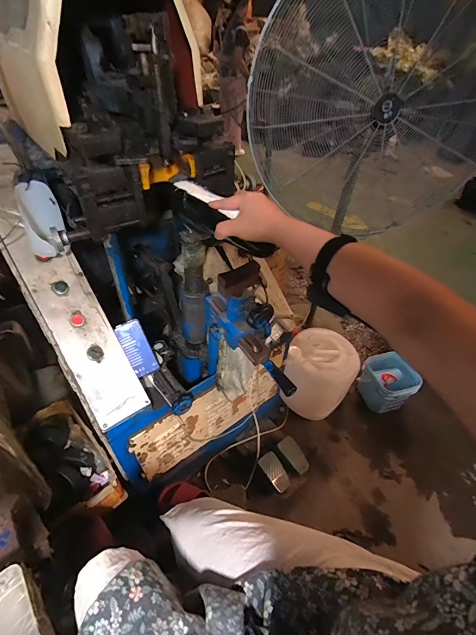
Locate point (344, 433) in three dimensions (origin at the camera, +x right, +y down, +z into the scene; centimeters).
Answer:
(49.3, 53.6, 149.8)

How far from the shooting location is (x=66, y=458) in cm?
97.1

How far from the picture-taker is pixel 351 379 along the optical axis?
1.362m

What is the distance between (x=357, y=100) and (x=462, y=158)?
676 millimetres

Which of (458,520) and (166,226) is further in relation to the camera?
(458,520)

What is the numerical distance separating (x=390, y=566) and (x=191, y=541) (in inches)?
12.83

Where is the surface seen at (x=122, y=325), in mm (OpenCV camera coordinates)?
(-315, 21, 881)

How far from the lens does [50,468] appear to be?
2.991 feet

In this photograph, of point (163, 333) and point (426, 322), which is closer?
point (426, 322)

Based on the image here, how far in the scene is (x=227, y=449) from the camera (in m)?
1.354

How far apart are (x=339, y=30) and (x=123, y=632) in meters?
1.356

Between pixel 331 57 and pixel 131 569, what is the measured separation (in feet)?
4.133

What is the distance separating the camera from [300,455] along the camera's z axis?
1.295 m

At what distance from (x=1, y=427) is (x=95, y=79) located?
0.685m

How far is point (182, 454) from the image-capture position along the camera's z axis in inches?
41.81

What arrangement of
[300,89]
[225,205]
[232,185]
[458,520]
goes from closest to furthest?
[225,205]
[232,185]
[300,89]
[458,520]

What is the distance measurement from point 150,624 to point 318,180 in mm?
1371

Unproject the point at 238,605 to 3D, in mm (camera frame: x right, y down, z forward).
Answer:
(1, 400, 449)

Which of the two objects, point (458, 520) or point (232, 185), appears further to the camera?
point (458, 520)

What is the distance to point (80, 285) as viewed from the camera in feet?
2.654

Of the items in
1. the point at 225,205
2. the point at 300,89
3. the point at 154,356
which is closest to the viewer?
the point at 225,205

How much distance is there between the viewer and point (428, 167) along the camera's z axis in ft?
4.132

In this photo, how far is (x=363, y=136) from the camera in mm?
946
